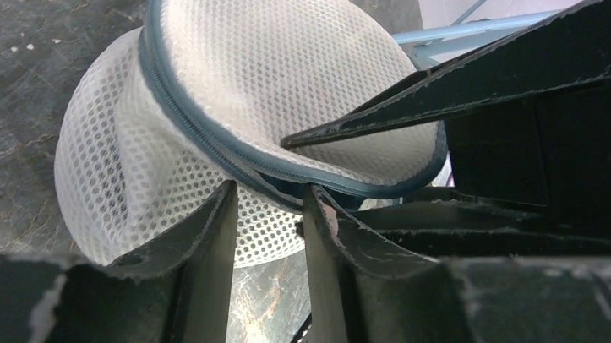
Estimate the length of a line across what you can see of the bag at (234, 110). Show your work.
True span ≈ 19.2 cm
Edge pixels: (59, 200), (386, 33)
Apparent span = √((386 − 59)² + (200 − 33)²) = 367 px
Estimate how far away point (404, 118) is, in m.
0.126
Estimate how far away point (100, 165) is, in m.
0.151
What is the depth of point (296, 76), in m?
0.172
